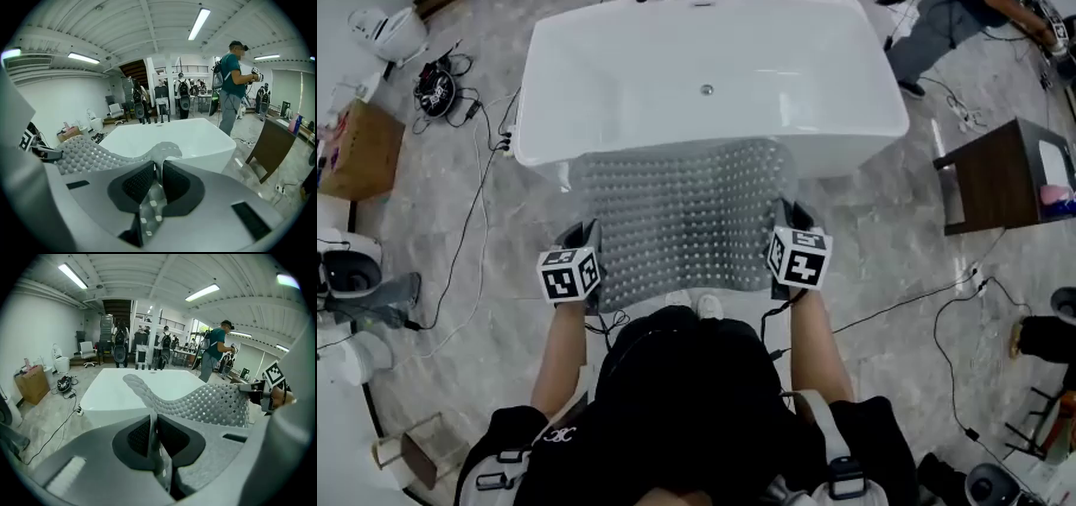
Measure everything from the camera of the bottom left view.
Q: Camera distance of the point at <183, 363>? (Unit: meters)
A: 3.939 m
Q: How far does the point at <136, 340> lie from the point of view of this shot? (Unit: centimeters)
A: 287.4 cm
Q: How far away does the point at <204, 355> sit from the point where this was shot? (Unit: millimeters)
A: 1085 mm
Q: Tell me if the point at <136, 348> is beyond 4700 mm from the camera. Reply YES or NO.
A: NO
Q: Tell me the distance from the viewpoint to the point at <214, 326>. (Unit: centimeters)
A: 300.1 cm
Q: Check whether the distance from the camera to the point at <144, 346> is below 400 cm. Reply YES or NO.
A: YES
